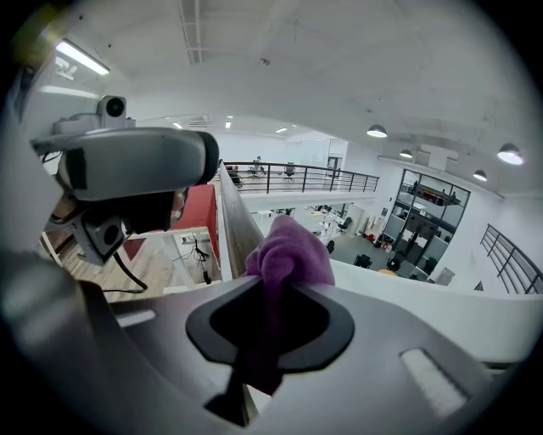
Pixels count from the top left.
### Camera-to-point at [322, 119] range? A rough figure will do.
3.1m or so.

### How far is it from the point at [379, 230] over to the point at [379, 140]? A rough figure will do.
The distance is about 4.6m.

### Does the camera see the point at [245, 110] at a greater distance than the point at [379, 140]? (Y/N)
N.

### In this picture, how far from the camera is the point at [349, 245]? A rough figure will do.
Looks like 6.0m.

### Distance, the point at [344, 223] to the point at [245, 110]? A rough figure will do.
Approximately 7.7m.

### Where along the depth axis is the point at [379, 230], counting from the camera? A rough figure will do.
Looks like 5.8m.

